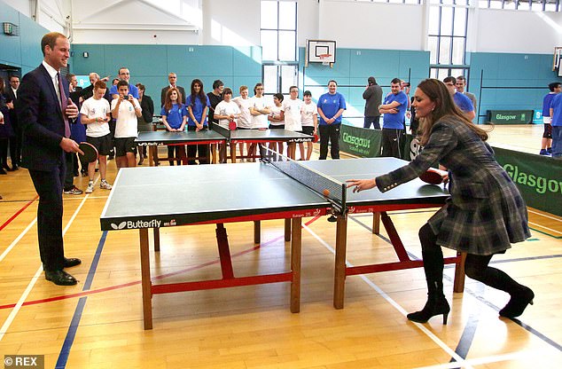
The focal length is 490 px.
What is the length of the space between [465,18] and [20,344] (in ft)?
75.5

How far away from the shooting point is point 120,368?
9.05 feet

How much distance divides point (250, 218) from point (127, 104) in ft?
18.0

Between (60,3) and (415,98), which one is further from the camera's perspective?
(60,3)

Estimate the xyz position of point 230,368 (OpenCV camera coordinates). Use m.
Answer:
(-0.29, 1.03, 2.76)

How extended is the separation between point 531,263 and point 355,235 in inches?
68.4

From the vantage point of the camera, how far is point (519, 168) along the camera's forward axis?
6.84 m

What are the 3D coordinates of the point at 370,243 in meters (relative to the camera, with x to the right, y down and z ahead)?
(0.93, 0.61, 5.09)

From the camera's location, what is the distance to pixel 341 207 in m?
3.12

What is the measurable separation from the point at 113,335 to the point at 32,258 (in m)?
1.95

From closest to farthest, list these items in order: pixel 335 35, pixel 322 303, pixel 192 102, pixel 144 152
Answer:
pixel 322 303
pixel 192 102
pixel 144 152
pixel 335 35

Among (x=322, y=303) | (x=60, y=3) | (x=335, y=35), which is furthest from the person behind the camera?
(x=335, y=35)

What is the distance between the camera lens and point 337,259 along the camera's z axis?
3.53 m

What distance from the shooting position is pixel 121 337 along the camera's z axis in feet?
10.2

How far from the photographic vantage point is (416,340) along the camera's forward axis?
123 inches

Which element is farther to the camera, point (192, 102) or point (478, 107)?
point (478, 107)

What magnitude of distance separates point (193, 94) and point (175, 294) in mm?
5764

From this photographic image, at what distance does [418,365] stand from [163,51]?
1544cm

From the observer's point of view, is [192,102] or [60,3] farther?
[60,3]

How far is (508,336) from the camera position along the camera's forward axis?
3150 millimetres

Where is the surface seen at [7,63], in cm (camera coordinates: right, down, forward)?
(-542, -240, 977)

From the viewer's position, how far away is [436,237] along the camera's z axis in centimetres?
312

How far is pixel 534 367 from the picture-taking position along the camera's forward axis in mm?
2787
